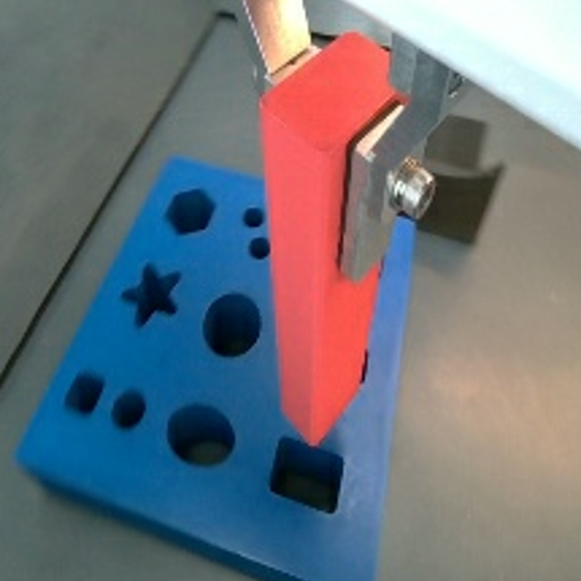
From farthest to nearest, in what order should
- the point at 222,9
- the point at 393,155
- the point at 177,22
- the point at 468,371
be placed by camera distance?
the point at 222,9 > the point at 177,22 > the point at 468,371 > the point at 393,155

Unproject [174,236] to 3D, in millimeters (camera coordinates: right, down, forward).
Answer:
(-96, -34, 355)

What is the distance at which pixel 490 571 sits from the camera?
28.2 centimetres

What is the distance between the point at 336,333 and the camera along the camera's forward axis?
0.585 feet

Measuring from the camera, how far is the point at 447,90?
0.10 metres

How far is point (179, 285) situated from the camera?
1.091ft

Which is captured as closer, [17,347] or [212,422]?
[212,422]

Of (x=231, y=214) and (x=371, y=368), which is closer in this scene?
(x=371, y=368)

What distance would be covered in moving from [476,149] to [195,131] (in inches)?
12.46

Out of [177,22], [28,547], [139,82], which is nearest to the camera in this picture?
[28,547]

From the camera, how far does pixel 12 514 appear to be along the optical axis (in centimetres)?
30.1

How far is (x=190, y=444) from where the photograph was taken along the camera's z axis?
31.9 cm

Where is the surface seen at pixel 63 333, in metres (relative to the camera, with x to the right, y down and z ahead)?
(-0.198, 0.028, 0.371)

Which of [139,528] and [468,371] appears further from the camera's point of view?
[468,371]

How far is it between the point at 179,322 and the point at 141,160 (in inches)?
8.57

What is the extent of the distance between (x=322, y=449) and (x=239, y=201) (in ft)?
0.60

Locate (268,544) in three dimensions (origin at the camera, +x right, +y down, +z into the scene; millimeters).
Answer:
(-13, 112, 245)

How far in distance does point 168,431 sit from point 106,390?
50mm

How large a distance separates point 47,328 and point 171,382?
0.508 ft

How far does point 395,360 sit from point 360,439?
2.10 inches

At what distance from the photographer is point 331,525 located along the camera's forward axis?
25.0 centimetres

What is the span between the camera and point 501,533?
0.29m

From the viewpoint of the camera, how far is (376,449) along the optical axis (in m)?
0.27
